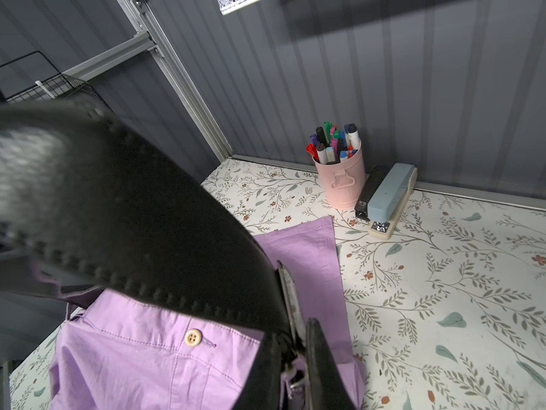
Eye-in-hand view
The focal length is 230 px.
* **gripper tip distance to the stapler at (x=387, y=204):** 31.3 cm
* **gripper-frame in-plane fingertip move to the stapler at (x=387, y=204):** right by 14.3 cm; down by 8.1 cm
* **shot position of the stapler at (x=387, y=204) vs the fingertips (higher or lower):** higher
